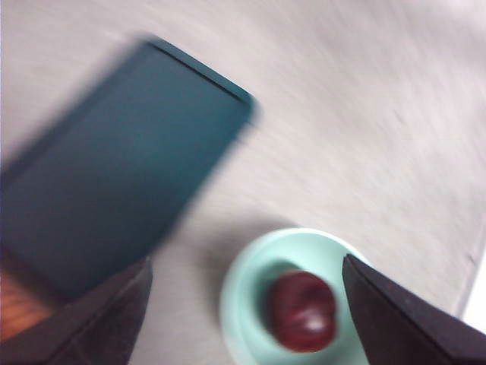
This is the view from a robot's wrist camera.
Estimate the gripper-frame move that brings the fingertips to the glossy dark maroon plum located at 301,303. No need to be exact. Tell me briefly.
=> 4cm right, 10cm down and 10cm forward.
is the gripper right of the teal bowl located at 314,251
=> no
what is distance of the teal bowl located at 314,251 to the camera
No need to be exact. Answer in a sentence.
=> The teal bowl located at 314,251 sits about 31cm away.
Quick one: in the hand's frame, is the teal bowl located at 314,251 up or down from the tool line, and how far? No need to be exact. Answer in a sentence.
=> Move the gripper 9cm down.
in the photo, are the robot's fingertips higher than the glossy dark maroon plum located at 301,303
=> Yes.
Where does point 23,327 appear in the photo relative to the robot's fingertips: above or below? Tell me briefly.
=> In the photo, point 23,327 is below the robot's fingertips.
